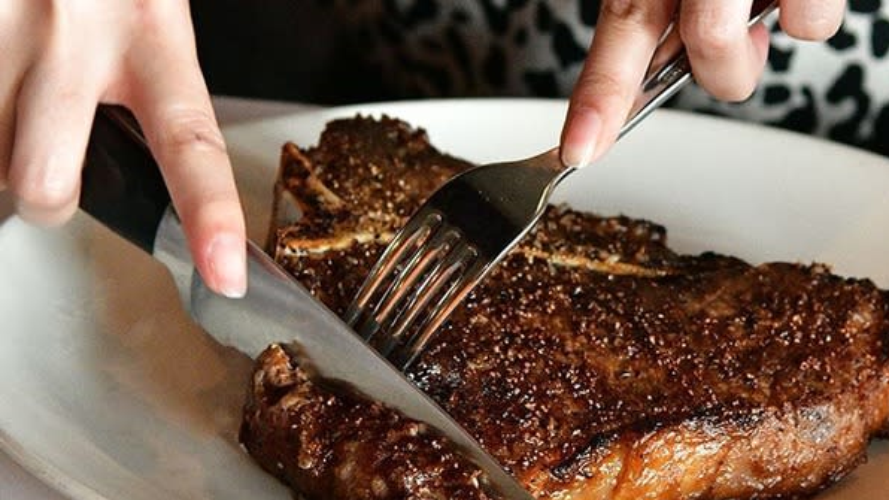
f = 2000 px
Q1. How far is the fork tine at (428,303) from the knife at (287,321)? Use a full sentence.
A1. The vector from the fork tine at (428,303) to the knife at (287,321) has a length of 0.043 meters.

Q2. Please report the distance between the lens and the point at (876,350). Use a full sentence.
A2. The camera depth at the point at (876,350) is 0.607 meters.

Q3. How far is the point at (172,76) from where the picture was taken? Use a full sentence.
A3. Seen from the camera, the point at (172,76) lies at a depth of 0.533 meters.

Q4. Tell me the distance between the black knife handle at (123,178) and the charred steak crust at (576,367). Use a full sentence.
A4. distance from the black knife handle at (123,178) to the charred steak crust at (576,367) is roughly 0.138 meters

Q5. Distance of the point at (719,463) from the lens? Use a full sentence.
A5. From where the picture was taken, the point at (719,463) is about 0.568 meters away.

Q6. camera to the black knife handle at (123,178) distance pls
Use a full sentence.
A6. The black knife handle at (123,178) has a depth from the camera of 0.541 meters.

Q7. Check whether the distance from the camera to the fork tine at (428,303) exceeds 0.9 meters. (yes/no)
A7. no

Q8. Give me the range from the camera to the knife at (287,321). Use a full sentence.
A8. Measured from the camera, the knife at (287,321) is 0.553 meters away.

